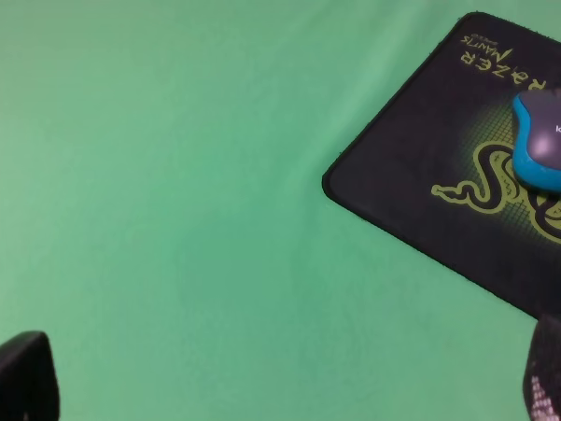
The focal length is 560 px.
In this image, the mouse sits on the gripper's right.
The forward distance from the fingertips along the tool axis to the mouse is three hundred sixteen millimetres.
